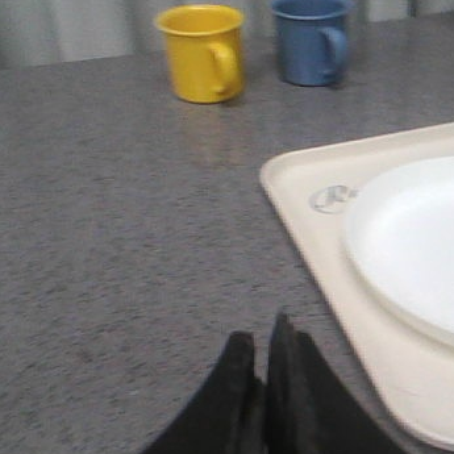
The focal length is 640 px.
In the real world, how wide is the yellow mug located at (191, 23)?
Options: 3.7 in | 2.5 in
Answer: 2.5 in
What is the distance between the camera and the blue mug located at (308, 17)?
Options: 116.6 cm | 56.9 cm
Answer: 56.9 cm
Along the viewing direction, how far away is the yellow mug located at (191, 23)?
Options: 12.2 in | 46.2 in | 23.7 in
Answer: 23.7 in
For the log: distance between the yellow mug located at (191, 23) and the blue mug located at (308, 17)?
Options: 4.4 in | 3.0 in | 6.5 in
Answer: 4.4 in
